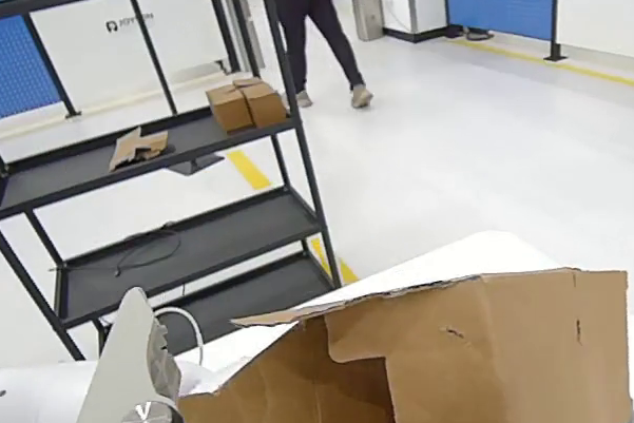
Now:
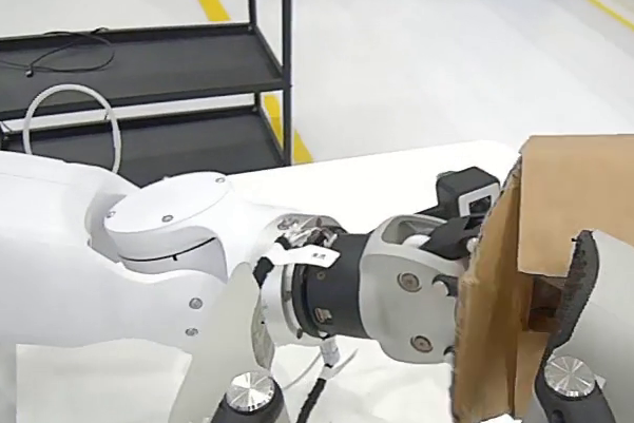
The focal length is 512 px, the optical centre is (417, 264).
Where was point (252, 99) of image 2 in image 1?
[300, 246]
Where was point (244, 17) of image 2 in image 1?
[279, 181]
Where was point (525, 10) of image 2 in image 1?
[527, 99]
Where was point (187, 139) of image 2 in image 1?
[252, 296]
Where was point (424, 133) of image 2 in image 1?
[458, 235]
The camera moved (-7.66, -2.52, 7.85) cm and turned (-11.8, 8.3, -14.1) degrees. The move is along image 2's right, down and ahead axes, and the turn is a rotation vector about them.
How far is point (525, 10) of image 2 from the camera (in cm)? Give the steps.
Same point in image 1: (527, 99)
Lens distortion: too large to triangulate
Depth by eye ~ 274.5 cm
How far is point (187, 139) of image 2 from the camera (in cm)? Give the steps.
Same point in image 1: (252, 296)
Lens distortion: small
Without the rotation = (252, 296) rotated by (11.8, -8.3, 14.1) degrees = (173, 135)
Parallax in x = 173 - 187 = -14 px
Pixels from centre = 173 - 417 = -244 px
Depth = (focal length * move right - pixels from centre * move ahead) / parallax = (512 * (-7.66) - (-244) * 7.85) / (-14) = (-3921.92 - (-1915.4)) / (-14) = -2006.52 / (-14) = 143.3 cm
